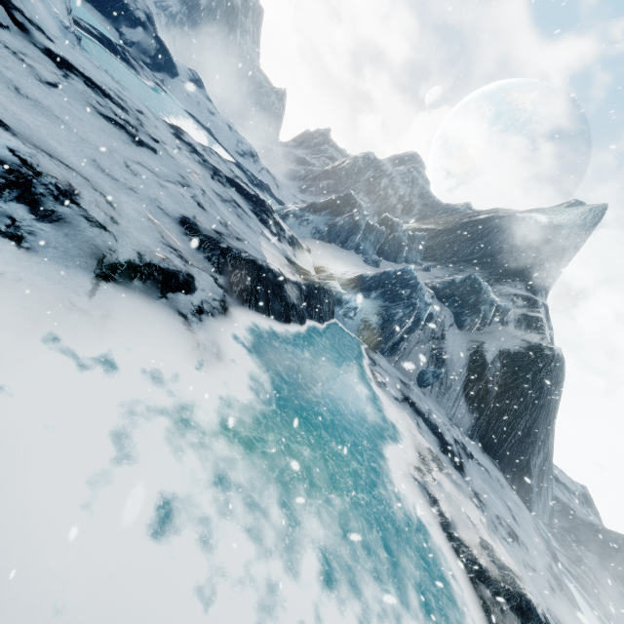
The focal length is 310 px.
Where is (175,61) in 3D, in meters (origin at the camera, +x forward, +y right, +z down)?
(45.22, -19.85, -36.25)

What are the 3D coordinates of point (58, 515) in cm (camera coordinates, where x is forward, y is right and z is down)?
(338, -274, 220)

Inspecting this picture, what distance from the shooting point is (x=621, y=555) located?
26.7 m

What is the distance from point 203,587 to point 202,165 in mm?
20706

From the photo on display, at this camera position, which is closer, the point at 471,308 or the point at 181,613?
the point at 181,613

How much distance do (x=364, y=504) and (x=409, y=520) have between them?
2.06 m

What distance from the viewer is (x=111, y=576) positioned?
131 inches

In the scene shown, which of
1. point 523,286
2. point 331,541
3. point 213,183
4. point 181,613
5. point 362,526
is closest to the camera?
point 181,613

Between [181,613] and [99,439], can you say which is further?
[99,439]

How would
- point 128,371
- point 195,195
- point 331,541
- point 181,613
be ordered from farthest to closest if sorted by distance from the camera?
point 195,195 → point 331,541 → point 128,371 → point 181,613

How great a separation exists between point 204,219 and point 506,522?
19525 millimetres

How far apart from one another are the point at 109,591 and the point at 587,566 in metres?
32.2

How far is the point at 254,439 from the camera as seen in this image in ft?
21.6

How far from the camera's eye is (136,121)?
1454 centimetres

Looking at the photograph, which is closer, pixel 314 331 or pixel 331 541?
pixel 331 541

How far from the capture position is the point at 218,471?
17.6ft

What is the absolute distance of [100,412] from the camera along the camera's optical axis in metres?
4.48

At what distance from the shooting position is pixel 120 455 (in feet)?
14.1

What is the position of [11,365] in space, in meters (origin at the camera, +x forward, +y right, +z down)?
(3.99, -3.85, 0.68)

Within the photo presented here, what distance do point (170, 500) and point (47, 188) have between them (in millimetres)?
6287

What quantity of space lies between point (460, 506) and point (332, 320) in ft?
35.7

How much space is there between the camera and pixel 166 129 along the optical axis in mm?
19609

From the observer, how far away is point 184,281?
26.2ft
